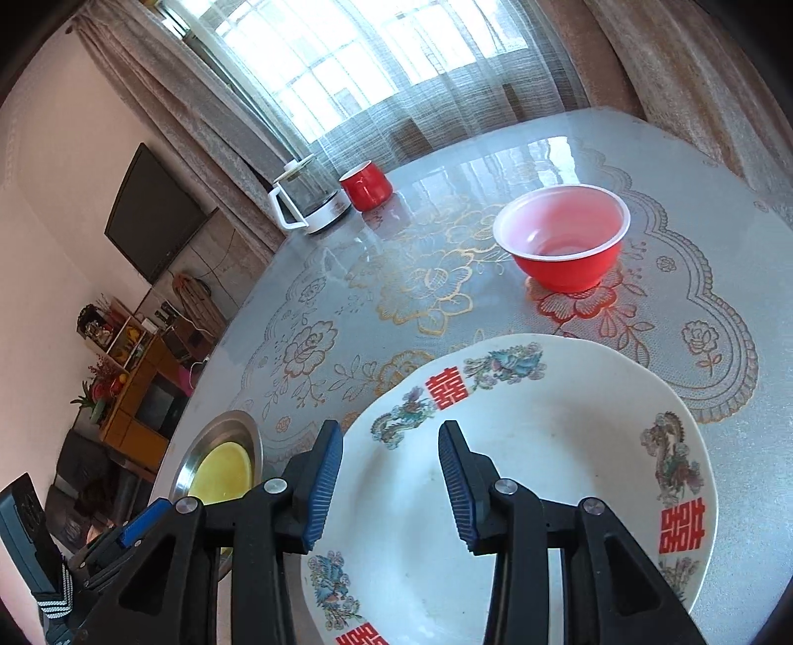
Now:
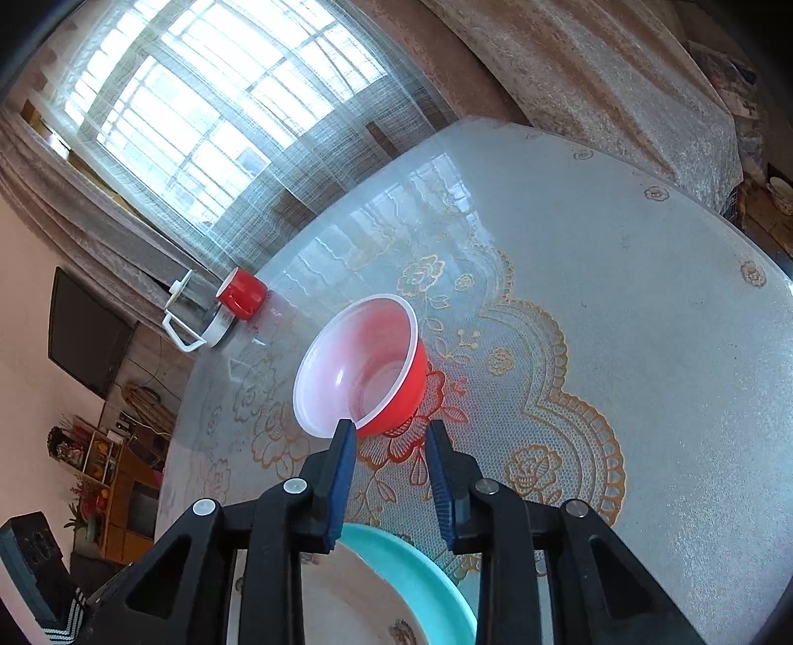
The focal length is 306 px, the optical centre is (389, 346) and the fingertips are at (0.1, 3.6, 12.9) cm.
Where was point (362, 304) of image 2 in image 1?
[562, 189]
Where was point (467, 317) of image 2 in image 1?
[635, 232]
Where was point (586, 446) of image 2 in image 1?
[732, 330]
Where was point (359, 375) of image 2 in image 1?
[543, 245]
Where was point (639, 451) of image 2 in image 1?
[763, 343]
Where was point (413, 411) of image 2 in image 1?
[597, 282]
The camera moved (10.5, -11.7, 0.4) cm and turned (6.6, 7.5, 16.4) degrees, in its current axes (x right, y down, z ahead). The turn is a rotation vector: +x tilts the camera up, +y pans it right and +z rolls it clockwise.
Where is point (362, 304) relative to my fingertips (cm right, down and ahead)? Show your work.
Same point in image 1: (562, 189)
Lens distortion: too large to triangulate
Depth: about 24.5 cm
Right of the camera = (x - centre x) * depth / focal length = (362 - 389) * 24.5 / 306 = -2.2 cm
Down from the camera = (y - centre y) * depth / focal length = (304 - 346) * 24.5 / 306 = -3.4 cm
Offset = (right, down, depth) - fingertips = (-2.2, -3.4, 24.5) - (0.1, 3.6, 12.9) = (-2.3, -7.0, 11.6) cm
Is that point where the fingertips would close? no
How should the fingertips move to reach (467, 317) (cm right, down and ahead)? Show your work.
Same point in image 1: (635, 232)
Lens distortion: too large to triangulate
Depth: about 24.1 cm
Right of the camera: about 6.3 cm
Down from the camera: about -2.3 cm
Offset = (right, down, depth) - fingertips = (6.3, -2.3, 24.1) - (0.1, 3.6, 12.9) = (6.2, -5.9, 11.2) cm
Is that point where the fingertips would close? no
